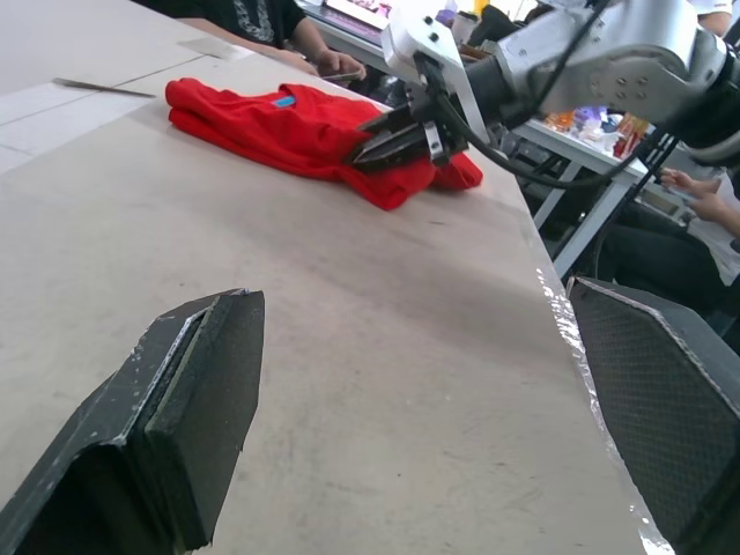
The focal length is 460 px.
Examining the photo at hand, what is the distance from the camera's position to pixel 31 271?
0.173 meters

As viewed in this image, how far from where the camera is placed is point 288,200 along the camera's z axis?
0.291 metres

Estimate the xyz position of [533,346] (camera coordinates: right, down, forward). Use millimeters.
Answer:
(90, 40, 250)

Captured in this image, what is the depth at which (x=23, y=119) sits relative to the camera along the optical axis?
0.262 metres

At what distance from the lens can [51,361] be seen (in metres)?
0.146

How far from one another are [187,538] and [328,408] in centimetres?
10.7

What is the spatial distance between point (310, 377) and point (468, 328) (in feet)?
0.327

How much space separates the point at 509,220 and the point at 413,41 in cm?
18.9

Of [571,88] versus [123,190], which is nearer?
[123,190]

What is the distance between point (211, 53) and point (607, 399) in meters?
0.556

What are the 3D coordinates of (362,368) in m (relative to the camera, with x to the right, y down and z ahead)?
(-0.003, 0.040, 0.192)

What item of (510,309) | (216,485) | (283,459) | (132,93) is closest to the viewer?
(216,485)

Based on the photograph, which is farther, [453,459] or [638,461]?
[453,459]

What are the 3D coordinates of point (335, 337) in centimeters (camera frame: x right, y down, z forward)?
(-1.5, 2.8, 20.2)

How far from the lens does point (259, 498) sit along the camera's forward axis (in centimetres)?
13.4

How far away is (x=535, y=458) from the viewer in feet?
0.599

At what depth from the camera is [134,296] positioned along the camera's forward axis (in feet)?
0.593

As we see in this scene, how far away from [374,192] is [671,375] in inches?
11.24

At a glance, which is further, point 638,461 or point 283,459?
point 283,459

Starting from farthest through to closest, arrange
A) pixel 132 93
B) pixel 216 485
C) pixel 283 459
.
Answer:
pixel 132 93, pixel 283 459, pixel 216 485

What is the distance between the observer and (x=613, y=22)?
10.70 inches

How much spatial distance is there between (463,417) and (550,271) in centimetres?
19.2

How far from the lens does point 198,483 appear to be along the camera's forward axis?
6.3cm
